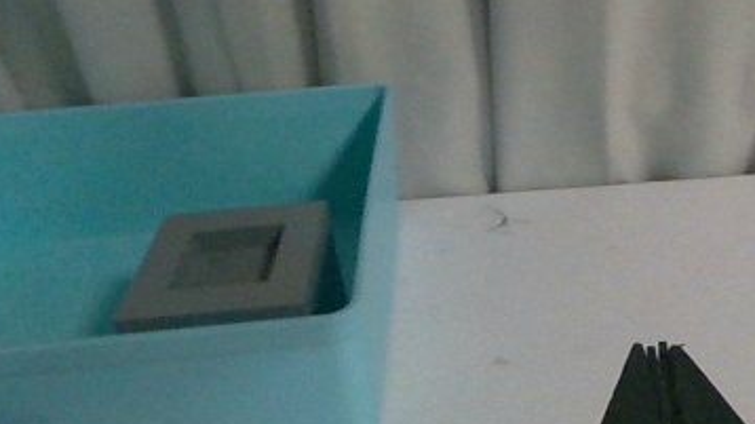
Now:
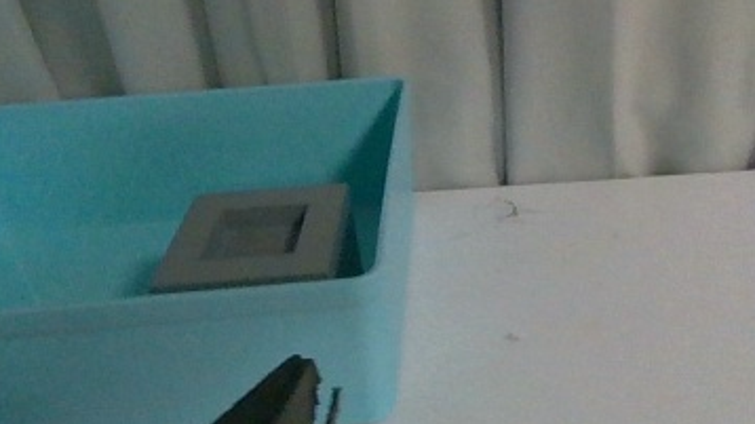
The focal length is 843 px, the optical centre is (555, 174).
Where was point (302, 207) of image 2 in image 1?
[278, 228]
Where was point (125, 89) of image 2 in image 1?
[91, 94]
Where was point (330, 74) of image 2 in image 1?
[307, 78]
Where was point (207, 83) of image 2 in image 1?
[178, 87]
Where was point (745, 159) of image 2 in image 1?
[745, 163]
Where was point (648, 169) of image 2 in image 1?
[643, 175]
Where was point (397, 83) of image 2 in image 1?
[379, 90]
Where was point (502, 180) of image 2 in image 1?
[491, 187]
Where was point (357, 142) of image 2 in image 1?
[336, 154]
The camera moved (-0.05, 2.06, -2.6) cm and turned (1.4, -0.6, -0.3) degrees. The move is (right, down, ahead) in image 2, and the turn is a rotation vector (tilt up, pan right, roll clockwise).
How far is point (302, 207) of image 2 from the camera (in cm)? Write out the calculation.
In image 1: (278, 228)
Lens distortion: small
With the camera's turn undone = (278, 228) rotated by (-1.4, 0.6, 0.3) degrees = (287, 247)
Parallax in y = 247 - 207 = 40 px
Pixels from centre = 247 - 174 = 73 px
Depth = (focal length * move down - pixels from centre * move ahead) / parallax = (843 * 2.06 - 73 * (-2.6)) / 40 = (1736.58 - (-189.8)) / 40 = 1926.38 / 40 = 48.2 cm
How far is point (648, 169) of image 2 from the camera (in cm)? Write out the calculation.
In image 1: (643, 175)
Lens distortion: small
With the camera's turn undone = (643, 175) rotated by (-1.4, 0.6, 0.3) degrees = (652, 196)
Parallax in y = 196 - 169 = 27 px
Pixels from centre = 196 - 174 = 22 px
Depth = (focal length * move down - pixels from centre * move ahead) / parallax = (843 * 2.06 - 22 * (-2.6)) / 27 = (1736.58 - (-57.2)) / 27 = 1793.78 / 27 = 66.4 cm
